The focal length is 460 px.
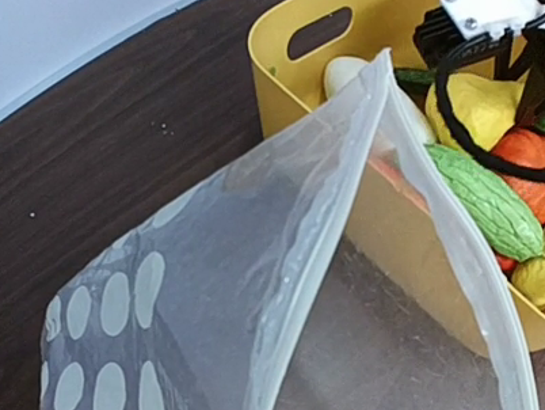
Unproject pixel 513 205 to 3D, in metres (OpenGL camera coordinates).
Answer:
(0.171, 0.001, -0.294)

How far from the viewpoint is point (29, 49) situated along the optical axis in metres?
0.420

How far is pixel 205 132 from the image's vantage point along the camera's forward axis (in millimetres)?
406

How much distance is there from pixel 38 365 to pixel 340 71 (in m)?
0.339

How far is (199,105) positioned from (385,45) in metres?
0.190

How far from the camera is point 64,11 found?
1.396 feet

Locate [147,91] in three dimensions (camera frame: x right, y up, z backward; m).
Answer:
(-0.124, 0.113, -0.433)

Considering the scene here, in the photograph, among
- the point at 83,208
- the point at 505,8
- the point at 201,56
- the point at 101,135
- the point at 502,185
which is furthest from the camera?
the point at 201,56

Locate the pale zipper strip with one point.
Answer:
(330, 230)

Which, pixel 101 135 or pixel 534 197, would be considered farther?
pixel 101 135

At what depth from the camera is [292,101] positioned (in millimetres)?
275

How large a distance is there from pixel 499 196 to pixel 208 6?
1.290ft

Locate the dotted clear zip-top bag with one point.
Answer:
(147, 352)

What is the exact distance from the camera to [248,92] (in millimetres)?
433

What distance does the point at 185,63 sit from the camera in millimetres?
455

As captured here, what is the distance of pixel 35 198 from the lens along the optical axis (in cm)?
36.7

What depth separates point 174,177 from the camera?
0.381 meters

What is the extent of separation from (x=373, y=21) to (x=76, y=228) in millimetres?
321

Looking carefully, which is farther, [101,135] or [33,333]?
[101,135]
